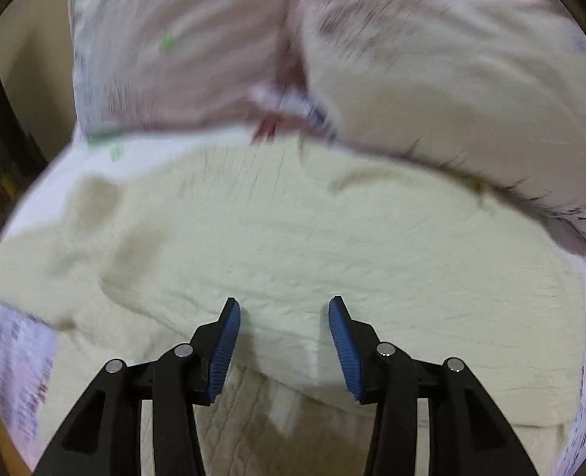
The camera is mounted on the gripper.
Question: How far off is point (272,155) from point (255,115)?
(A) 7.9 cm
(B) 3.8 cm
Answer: A

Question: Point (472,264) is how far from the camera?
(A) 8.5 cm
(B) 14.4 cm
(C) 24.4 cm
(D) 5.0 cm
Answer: B

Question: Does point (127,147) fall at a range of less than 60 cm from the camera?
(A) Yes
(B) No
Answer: A

